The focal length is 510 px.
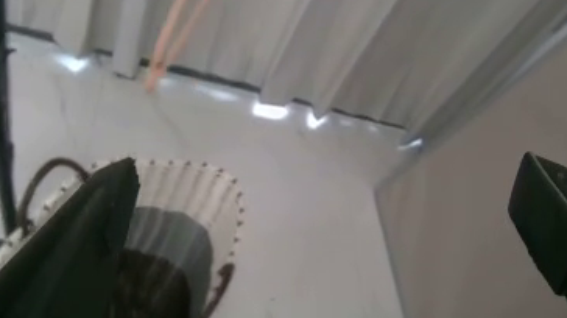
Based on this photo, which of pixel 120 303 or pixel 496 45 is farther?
pixel 496 45

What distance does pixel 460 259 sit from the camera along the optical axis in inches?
52.84

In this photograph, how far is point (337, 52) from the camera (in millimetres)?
1628

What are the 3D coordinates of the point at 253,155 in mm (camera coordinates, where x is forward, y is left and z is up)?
(1593, 97, 12)

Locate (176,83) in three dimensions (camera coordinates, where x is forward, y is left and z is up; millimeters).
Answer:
(1640, 344, 242)

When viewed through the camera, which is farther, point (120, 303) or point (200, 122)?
point (200, 122)

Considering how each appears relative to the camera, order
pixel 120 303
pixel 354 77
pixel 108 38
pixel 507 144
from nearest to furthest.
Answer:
pixel 120 303, pixel 507 144, pixel 108 38, pixel 354 77

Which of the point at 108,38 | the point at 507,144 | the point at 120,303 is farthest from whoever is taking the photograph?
the point at 108,38

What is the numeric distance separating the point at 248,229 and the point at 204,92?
0.506 meters

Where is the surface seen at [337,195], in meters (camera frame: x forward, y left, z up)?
(1.631, -0.172, -0.119)

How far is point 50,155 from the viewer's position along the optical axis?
1.325 meters

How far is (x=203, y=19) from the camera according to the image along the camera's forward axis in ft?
4.996

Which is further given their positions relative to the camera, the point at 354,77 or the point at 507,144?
the point at 354,77

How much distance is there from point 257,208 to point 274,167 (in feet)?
0.556

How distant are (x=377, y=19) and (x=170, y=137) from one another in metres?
0.708

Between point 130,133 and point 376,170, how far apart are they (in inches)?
32.87

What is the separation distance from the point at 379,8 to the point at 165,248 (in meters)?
0.916

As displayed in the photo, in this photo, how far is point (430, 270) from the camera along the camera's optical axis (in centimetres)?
141.9

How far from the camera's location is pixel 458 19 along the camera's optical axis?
158.8cm

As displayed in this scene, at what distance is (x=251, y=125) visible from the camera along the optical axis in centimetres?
166.3

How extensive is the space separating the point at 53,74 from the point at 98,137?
0.249 meters

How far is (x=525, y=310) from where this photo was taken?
3.739 ft

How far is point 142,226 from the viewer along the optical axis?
40.88 inches
